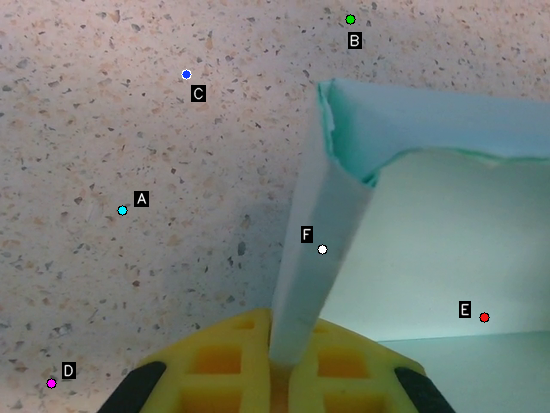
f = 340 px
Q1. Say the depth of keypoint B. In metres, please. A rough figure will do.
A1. About 0.17 meters from the camera.

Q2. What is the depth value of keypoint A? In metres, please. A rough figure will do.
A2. It's about 0.13 meters away.

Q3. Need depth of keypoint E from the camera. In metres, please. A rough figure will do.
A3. Looks like 0.15 meters.

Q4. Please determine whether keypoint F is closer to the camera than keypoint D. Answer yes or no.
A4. Yes

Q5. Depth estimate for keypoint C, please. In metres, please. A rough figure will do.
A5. The depth is 0.14 meters.

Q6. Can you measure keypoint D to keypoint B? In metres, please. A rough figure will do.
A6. Best guess: 0.20 meters.

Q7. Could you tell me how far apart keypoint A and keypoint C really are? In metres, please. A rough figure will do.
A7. Roughly 0.06 meters.

